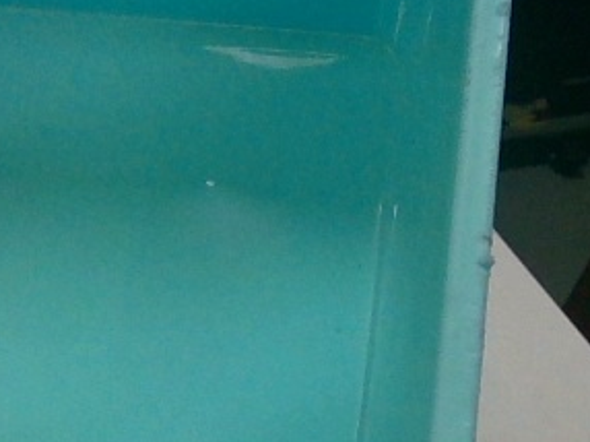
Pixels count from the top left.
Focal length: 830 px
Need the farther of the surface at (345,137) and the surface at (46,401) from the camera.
the surface at (345,137)

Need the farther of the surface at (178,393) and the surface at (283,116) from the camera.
the surface at (283,116)

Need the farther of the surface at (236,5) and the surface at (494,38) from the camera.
the surface at (236,5)

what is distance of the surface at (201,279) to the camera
around 0.180 meters

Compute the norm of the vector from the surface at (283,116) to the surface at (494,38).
around 0.120 meters

